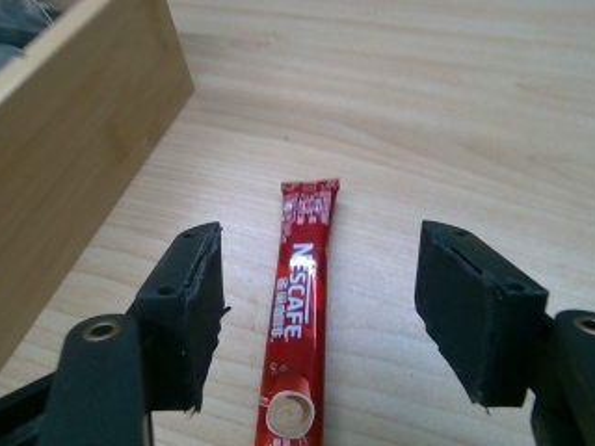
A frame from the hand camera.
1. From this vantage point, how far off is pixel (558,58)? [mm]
242
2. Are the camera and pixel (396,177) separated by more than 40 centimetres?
no
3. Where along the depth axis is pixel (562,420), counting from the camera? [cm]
6.4
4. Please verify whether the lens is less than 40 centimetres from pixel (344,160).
yes
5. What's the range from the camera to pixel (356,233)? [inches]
7.1
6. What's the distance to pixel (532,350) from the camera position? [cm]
7.1
